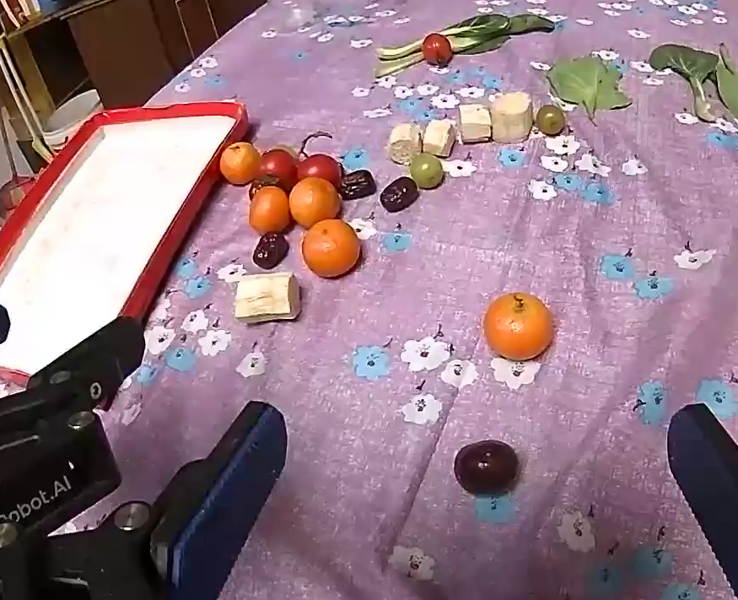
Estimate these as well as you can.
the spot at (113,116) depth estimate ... 49 cm
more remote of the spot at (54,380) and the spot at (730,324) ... the spot at (730,324)
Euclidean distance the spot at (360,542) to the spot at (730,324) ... 23 cm
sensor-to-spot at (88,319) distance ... 35 cm
